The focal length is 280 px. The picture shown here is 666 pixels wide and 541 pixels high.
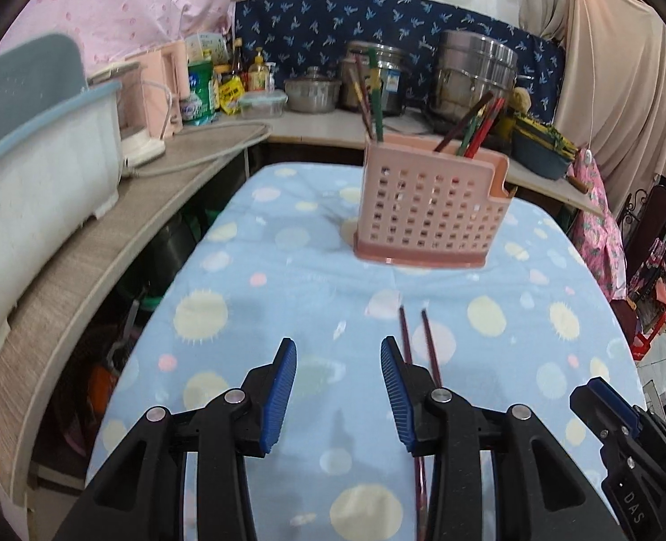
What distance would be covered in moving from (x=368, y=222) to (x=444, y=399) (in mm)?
254

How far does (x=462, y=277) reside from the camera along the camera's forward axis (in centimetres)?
32.0

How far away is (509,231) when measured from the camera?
16.32 inches

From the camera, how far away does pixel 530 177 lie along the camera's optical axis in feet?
1.985

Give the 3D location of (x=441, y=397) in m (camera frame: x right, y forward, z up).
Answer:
(0.033, 0.072, -0.039)

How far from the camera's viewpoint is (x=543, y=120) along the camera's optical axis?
764 mm

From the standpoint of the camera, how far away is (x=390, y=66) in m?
0.681

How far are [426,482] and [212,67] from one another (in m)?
0.963

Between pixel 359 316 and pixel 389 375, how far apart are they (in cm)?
17.3

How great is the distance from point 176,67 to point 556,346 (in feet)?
2.783

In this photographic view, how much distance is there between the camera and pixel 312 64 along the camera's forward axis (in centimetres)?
93.3

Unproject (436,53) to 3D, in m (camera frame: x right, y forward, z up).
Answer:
(0.323, 0.617, 0.686)

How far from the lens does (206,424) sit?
0.201ft

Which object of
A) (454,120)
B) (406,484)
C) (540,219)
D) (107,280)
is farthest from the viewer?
(454,120)

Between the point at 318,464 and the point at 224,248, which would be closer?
the point at 318,464

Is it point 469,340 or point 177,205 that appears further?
point 177,205

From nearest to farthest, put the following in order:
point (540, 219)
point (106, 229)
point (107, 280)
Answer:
point (107, 280), point (106, 229), point (540, 219)

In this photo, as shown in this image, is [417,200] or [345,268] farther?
[345,268]

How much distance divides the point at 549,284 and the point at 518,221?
18.1cm

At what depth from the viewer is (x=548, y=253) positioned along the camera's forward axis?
37.9cm

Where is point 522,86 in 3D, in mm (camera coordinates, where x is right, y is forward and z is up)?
(790, 742, 777)

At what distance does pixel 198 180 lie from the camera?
14.18 inches

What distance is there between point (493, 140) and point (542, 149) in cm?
16.9
